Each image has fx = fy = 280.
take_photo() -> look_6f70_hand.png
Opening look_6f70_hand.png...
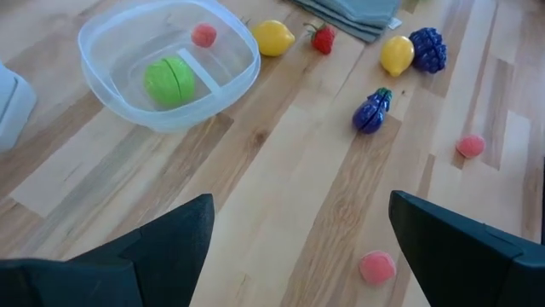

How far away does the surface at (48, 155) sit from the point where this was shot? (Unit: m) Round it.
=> 0.28
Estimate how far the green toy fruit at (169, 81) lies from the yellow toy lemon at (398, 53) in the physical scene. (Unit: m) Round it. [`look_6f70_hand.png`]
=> 0.29
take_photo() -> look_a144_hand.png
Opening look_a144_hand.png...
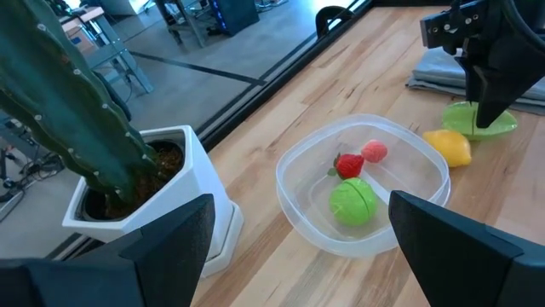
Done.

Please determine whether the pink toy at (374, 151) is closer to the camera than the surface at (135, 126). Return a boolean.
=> True
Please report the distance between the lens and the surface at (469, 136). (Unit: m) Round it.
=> 0.34
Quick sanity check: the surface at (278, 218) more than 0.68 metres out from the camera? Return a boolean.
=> False
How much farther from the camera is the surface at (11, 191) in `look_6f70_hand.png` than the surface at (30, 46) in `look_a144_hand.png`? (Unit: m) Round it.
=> 0.09
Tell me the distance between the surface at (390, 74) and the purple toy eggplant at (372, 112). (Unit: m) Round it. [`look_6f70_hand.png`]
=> 0.11
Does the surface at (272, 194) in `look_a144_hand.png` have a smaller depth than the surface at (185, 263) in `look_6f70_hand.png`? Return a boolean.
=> False
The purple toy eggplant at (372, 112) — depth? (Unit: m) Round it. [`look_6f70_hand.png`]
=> 0.32
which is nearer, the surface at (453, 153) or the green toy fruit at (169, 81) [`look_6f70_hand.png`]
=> green toy fruit at (169, 81)
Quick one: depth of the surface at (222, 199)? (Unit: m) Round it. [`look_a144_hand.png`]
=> 0.32
